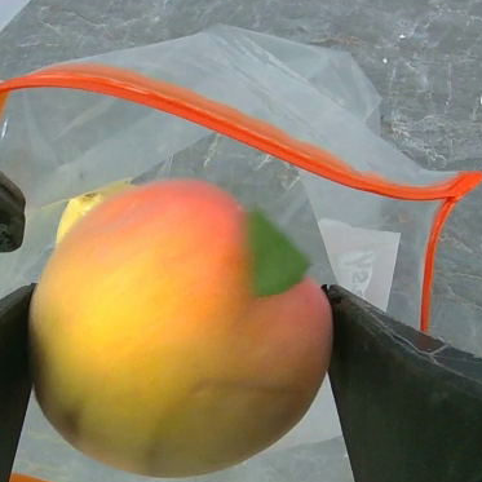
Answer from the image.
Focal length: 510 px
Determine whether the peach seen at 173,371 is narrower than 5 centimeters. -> no
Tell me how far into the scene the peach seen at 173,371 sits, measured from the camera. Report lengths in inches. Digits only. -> 4.2
